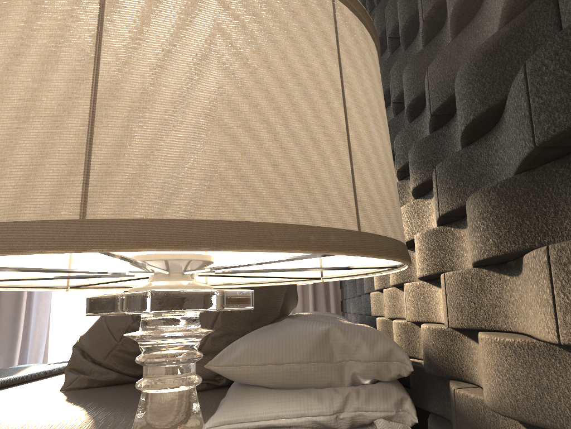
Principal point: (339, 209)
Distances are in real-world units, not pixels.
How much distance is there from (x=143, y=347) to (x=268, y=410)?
0.70 meters

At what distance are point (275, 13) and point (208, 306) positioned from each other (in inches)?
10.1

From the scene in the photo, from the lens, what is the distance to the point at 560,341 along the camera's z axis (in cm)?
48

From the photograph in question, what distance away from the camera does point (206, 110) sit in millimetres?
296

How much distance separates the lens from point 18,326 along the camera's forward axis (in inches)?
150

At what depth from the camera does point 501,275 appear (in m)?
0.71

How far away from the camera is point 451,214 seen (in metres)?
0.88

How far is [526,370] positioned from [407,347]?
793mm

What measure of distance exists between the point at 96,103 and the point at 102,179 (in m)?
0.05

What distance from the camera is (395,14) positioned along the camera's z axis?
4.41 feet

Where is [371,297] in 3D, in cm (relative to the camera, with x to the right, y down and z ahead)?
(13, 36, 203)

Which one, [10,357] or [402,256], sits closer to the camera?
[402,256]

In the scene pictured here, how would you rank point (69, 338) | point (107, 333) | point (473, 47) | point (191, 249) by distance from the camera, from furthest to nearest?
point (69, 338) → point (107, 333) → point (473, 47) → point (191, 249)

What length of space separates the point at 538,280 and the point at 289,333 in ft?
2.57

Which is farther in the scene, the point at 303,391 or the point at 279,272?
the point at 303,391

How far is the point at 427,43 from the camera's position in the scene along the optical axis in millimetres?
1064

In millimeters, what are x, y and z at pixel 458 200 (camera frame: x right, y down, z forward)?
(201, -15, 832)

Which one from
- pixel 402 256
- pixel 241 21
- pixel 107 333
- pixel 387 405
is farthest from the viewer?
pixel 107 333

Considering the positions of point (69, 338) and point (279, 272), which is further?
point (69, 338)

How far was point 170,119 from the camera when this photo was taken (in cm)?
29

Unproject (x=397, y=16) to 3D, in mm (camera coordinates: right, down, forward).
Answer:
(159, -523, 1330)

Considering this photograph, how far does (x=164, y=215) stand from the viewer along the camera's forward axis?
270 mm

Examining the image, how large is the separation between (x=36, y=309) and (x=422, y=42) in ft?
13.3
